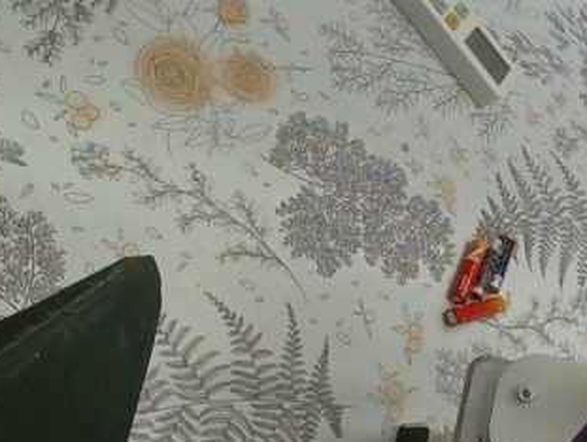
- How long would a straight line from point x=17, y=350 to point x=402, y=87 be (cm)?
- 37.6cm
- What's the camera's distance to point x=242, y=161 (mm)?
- 378mm
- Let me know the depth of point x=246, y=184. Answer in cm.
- 37.6cm
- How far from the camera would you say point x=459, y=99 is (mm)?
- 474mm
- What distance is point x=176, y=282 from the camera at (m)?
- 0.345m
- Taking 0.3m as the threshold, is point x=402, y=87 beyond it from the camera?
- yes
